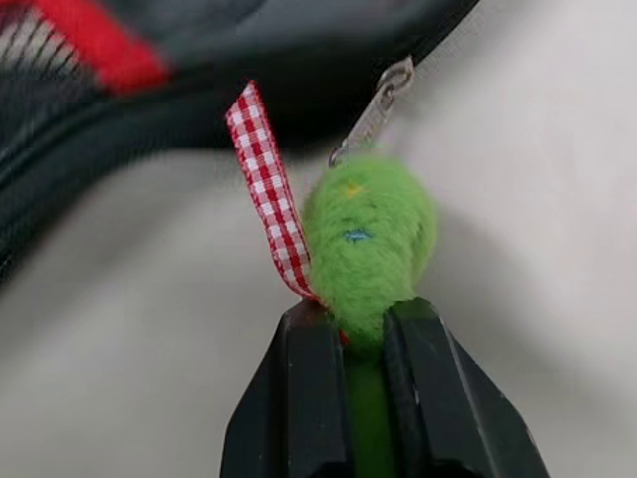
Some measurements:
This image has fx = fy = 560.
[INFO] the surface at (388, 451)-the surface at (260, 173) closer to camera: The surface at (388, 451).
